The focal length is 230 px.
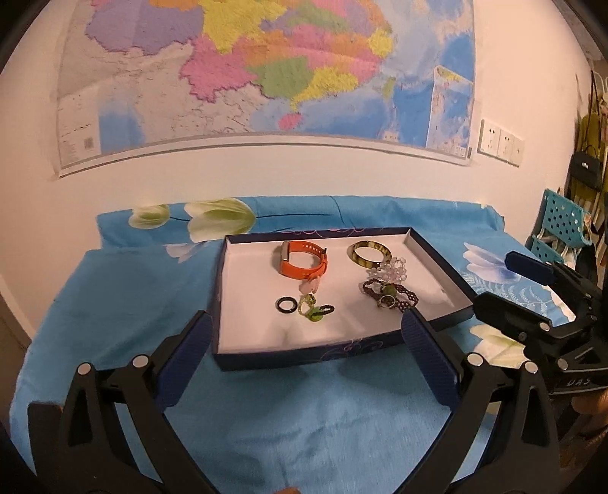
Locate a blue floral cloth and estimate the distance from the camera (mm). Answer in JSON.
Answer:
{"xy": [296, 410], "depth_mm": 151}

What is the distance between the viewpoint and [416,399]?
0.156 m

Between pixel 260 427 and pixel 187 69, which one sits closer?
pixel 260 427

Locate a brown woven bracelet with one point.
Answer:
(391, 295)

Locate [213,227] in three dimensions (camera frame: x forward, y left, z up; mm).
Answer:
(381, 160, 31)

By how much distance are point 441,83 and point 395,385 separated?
51.8cm

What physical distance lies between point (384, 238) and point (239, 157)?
272mm

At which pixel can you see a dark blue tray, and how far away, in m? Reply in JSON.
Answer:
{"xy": [304, 357], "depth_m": 0.181}

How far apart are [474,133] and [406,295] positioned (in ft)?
1.458

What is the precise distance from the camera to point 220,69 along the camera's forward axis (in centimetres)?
26.9

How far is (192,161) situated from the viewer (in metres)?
0.340

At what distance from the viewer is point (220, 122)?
318 millimetres

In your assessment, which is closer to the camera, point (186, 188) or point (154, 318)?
point (154, 318)

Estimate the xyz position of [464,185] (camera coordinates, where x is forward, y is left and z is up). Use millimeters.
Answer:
(469, -391, 148)

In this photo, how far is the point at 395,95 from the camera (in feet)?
1.109

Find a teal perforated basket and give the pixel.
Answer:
(559, 217)

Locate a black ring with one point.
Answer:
(286, 305)

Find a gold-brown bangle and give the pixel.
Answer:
[371,255]

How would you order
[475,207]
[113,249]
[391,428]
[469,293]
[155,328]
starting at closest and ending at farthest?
1. [391,428]
2. [155,328]
3. [469,293]
4. [113,249]
5. [475,207]

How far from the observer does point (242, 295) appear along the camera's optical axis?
256mm

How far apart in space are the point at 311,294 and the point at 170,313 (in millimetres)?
159

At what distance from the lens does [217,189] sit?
0.375 m

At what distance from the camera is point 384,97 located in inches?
13.31
